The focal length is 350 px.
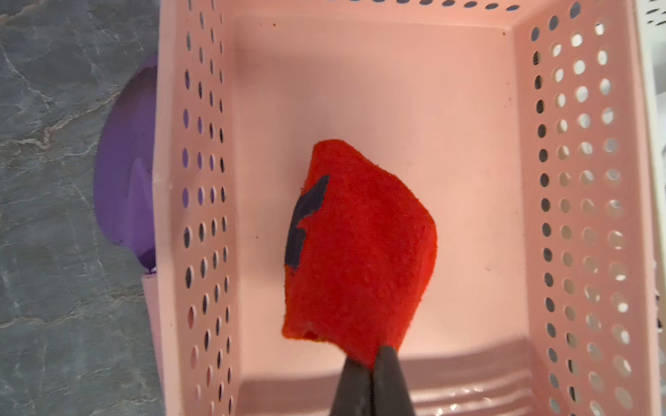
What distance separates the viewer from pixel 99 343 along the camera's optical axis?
0.700 feet

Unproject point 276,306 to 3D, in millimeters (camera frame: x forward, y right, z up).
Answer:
(217, -32, -54)

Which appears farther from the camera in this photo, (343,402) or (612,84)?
(612,84)

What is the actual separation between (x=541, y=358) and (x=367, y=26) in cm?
23.4

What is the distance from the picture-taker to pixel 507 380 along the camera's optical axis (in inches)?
9.32

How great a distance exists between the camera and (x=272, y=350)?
218 mm

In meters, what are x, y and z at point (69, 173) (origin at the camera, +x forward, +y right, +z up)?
(0.206, -0.146, 0.019)

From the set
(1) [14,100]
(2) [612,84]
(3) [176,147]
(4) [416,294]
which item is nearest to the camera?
(4) [416,294]

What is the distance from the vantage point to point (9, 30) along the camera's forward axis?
0.652 feet

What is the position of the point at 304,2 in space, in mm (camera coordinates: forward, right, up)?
(197, -16, 114)

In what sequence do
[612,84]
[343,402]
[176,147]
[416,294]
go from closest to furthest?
[343,402]
[416,294]
[176,147]
[612,84]

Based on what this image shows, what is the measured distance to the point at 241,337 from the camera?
0.22 meters

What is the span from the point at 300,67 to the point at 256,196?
7.9cm

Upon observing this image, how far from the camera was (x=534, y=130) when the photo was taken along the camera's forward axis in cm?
21.5

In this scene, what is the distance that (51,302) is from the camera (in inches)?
8.25

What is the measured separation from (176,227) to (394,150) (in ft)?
0.45

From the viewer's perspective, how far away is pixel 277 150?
0.699 feet

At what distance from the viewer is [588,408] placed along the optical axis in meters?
0.19

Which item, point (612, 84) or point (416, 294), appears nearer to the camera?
point (416, 294)

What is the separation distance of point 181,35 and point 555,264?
9.10 inches

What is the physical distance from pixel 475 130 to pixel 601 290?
11.2 cm

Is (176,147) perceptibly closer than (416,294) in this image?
No

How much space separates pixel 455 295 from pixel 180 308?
0.547ft
